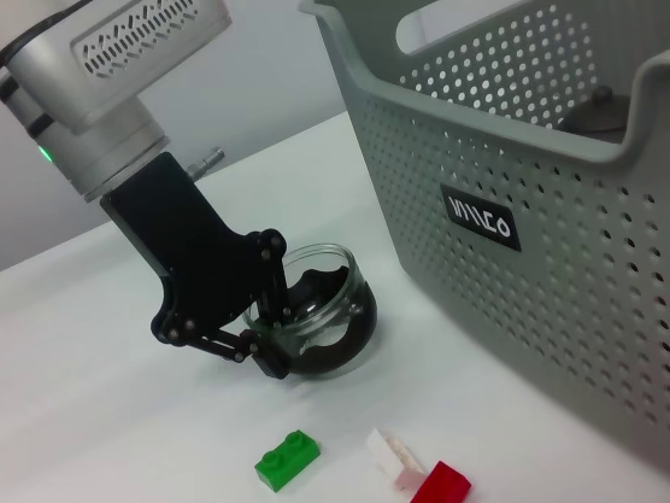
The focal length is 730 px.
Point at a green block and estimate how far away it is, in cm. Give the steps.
Position in the image: (280, 465)
Endpoints: (262, 481), (310, 439)
Size in pixels = sqrt((310 - 262)^2 + (481 - 439)^2) = 64 px
Actual size: about 3.2 cm
Distance = focal length * actual size / size in pixels = 730 * 3.2 / 64 = 36.5 cm
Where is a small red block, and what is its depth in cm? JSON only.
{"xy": [444, 491], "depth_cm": 32.4}
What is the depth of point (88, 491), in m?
0.419
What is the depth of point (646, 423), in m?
0.298
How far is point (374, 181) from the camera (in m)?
0.461
